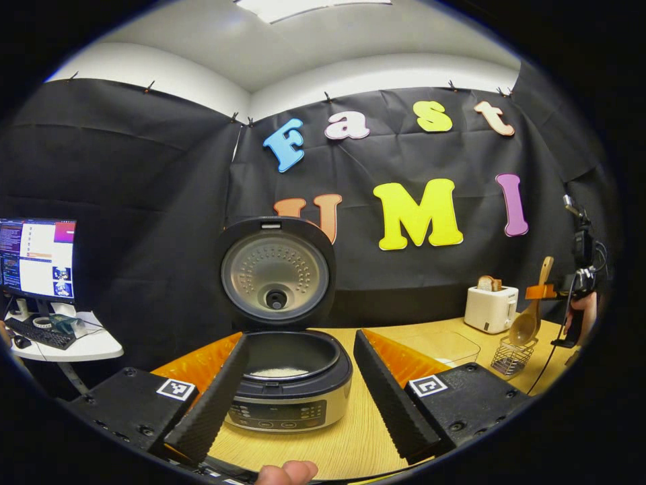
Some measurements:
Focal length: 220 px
Which one is closer up, the spot at [338, 214] or the spot at [321, 250]? Reply in plain English.
Going with the spot at [321, 250].
Quick check: how far is the spot at [338, 214] from the spot at [252, 278]? Reply in plain English.
Close to 55.6 centimetres.
In this picture, how far from the camera is the spot at [367, 248]? Reply in plain English.
Roughly 78.0 centimetres.
the spot at [252, 278] vs the spot at [237, 122], which is further away
Reply in plain English.
I'd go with the spot at [237, 122].
For this image, determine the depth of the spot at [320, 145]. Reply in plain English.
Estimated at 90.6 centimetres.
